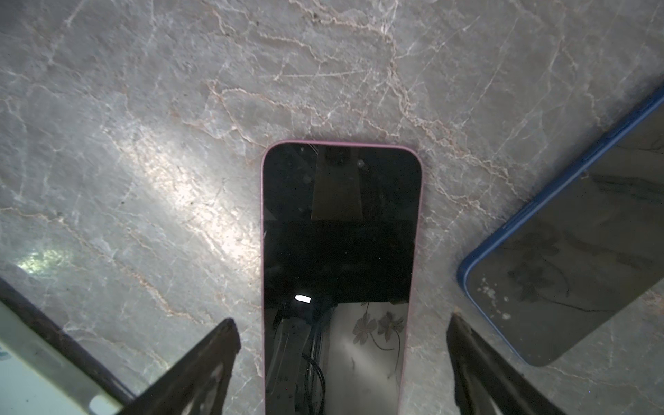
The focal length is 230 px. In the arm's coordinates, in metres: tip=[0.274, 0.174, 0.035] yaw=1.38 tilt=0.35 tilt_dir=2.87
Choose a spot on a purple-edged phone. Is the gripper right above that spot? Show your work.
Purple-edged phone: at (341, 251)
Spot straight below the gripper: (336, 305)
Gap right in the image ≈ 0.002 m
Gap up in the image ≈ 0.025 m
Image right, in the arm's axes = (cos(yaw), sin(yaw)) = (cos(1.38), sin(1.38)) = (0.190, 0.982)
Image up, in the arm's axes = (-sin(yaw), cos(yaw)) = (-0.982, 0.190)
Move = gap right × image right + gap up × image up = 0.002 × (0.190, 0.982) + 0.025 × (-0.982, 0.190) = (-0.024, 0.007) m
New position = tip + move = (0.274, 0.174) + (-0.024, 0.007) = (0.250, 0.181) m
Distance to move = √((-0.024)² + 0.007²) = 0.025 m
Lined up (within 0.02 m)? 0.025 ≥ 0.02, so no
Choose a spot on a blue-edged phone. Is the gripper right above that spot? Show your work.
Blue-edged phone: at (575, 269)
Spot straight below the gripper: (336, 305)
Gap right in the image ≈ 0.117 m
Gap up in the image ≈ 0.016 m
Image right, in the arm's axes = (cos(yaw), sin(yaw)) = (cos(1.38), sin(1.38)) = (0.190, 0.982)
Image up, in the arm's axes = (-sin(yaw), cos(yaw)) = (-0.982, 0.190)
Move = gap right × image right + gap up × image up = 0.117 × (0.190, 0.982) + 0.016 × (-0.982, 0.190) = (0.007, 0.118) m
New position = tip + move = (0.274, 0.174) + (0.007, 0.118) = (0.281, 0.292) m
Distance to move = √(0.007² + 0.118²) = 0.118 m
Lined up (within 0.02 m)? 0.118 ≥ 0.02, so no
